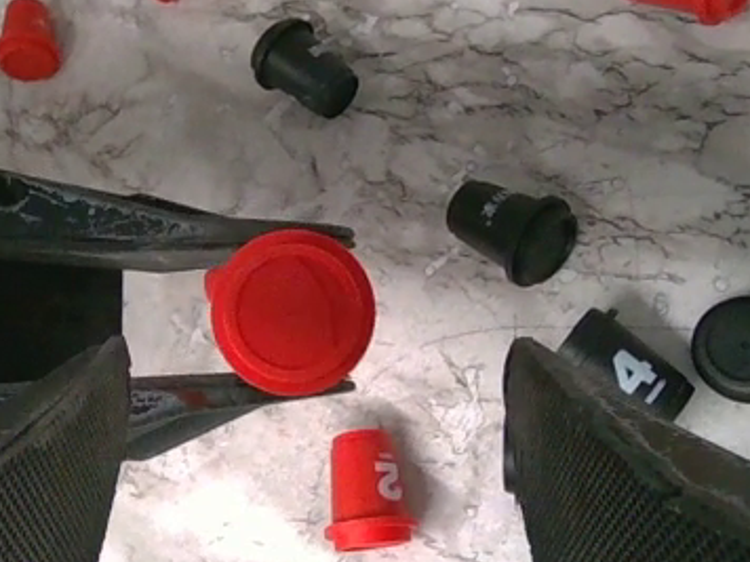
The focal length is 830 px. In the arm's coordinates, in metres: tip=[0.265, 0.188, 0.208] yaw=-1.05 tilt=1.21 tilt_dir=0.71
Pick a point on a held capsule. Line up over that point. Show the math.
Held capsule: pixel (289, 310)
Spot straight below the gripper: (546, 440)
Gap right in the image ≈ -0.015 m
Gap up in the image ≈ 0.017 m
Image right, in the arm's axes = (cos(yaw), sin(yaw)) = (cos(-1.05), sin(-1.05)) = (0.498, -0.867)
Image up, in the arm's axes = (-sin(yaw), cos(yaw)) = (0.867, 0.498)
Move = gap right * image right + gap up * image up = -0.015 * (0.498, -0.867) + 0.017 * (0.867, 0.498) = (0.007, 0.021) m
Target = tip + move = (0.265, 0.188) + (0.007, 0.021) = (0.272, 0.209) m
Length of the move = sqrt(0.007^2 + 0.021^2) = 0.022 m
Already lined up (within 0.02 m)? 0.022 >= 0.02, so no
